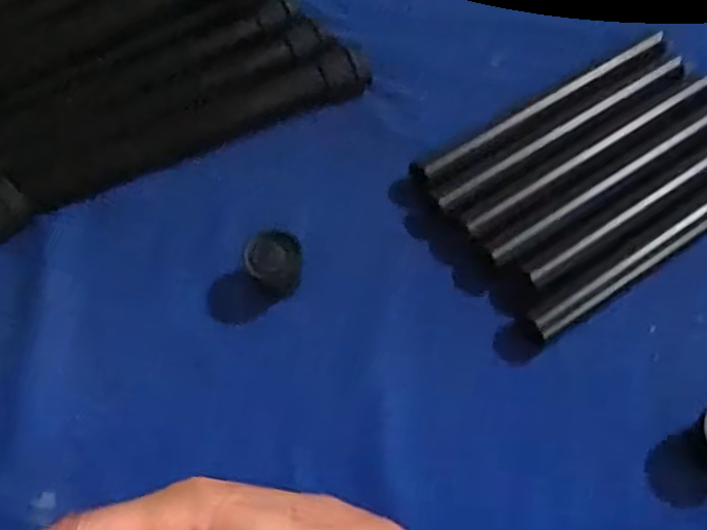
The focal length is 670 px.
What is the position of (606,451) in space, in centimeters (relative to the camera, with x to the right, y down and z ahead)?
(14.1, 10.4, 37.2)

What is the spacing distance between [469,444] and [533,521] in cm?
5.4

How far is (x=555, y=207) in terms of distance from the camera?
424mm

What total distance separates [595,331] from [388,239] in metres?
0.14

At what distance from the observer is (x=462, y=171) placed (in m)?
0.44

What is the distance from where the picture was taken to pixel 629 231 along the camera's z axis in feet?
1.36

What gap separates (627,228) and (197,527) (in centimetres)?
30.3

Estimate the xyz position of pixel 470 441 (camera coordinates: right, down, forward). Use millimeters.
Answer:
(69, 104, 394)

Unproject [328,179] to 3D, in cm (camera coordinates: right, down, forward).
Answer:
(-1.7, -5.8, 45.6)

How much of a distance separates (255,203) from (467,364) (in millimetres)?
174

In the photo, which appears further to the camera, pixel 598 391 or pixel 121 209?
pixel 121 209

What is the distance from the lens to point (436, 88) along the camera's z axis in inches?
18.52

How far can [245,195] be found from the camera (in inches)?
17.93

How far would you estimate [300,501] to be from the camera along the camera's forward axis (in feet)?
0.95

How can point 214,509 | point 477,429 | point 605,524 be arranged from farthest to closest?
point 477,429, point 605,524, point 214,509

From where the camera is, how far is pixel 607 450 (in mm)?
372

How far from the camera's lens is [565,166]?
1.440 ft

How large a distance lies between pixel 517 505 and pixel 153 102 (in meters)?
0.35

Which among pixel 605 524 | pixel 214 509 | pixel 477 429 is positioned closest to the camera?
pixel 214 509

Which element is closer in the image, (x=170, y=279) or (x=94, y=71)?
(x=170, y=279)

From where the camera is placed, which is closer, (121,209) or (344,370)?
(344,370)

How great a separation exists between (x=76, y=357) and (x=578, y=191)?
326mm

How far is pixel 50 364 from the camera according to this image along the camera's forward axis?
0.40 meters
